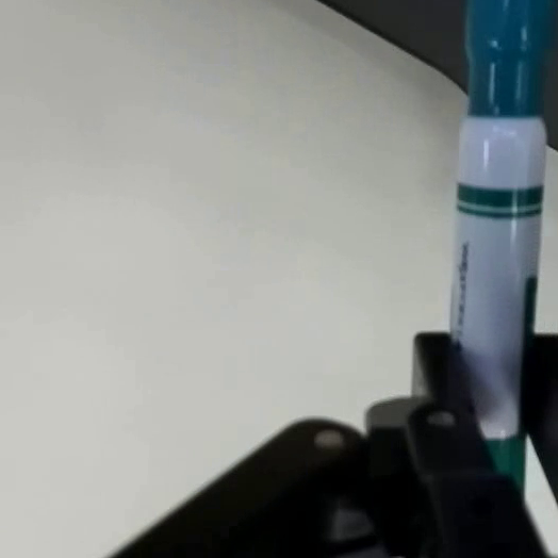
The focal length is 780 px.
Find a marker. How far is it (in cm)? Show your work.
Pixel: (497, 116)
Edge pixels: (457, 195), (541, 201)
Size in pixels = sqrt((541 - 457)^2 + (201 - 195)^2) = 84 px
True size ≈ 1.6 cm
Distance = focal length * true size / size in pixels = 780 * 1.6 / 84 = 14.9 cm
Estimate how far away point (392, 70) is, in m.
0.608
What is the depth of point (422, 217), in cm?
62.2
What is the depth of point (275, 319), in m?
0.571
